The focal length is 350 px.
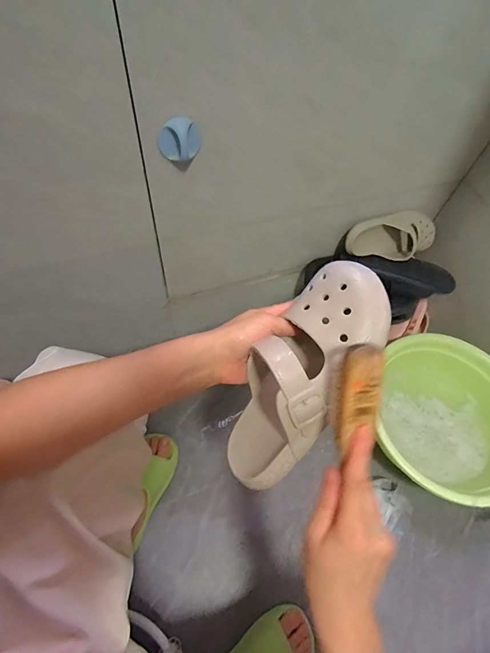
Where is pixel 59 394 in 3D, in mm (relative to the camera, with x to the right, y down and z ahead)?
(-162, 59, 304)

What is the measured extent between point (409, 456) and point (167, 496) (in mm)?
539

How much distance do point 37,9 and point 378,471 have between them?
0.898 meters

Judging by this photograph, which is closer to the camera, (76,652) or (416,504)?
(76,652)

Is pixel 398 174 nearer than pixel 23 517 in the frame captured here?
No

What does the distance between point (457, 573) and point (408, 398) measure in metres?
0.353

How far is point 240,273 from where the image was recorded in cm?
82.1

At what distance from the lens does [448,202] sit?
33.81 inches

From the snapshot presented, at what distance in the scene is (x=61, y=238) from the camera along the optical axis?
602 millimetres

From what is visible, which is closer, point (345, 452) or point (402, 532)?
point (345, 452)

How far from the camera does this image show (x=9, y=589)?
34.0 cm

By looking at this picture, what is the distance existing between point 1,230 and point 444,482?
97.4 centimetres

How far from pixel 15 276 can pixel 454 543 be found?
3.316ft

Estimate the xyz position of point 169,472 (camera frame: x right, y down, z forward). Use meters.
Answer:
(-0.159, 0.307, 0.731)

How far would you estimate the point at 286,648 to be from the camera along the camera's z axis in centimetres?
59.5

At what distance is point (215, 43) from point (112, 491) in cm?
52.1

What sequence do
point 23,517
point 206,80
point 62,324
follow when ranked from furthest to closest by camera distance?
point 62,324 → point 206,80 → point 23,517

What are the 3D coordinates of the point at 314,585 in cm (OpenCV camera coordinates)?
(5.7, 21.1, 28.4)

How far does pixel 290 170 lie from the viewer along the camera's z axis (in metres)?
0.617

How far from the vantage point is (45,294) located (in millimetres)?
674

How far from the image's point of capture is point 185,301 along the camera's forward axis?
2.690 ft

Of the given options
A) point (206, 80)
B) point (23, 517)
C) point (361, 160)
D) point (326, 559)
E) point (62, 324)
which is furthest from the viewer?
point (62, 324)

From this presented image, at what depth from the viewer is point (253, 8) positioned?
1.273 feet
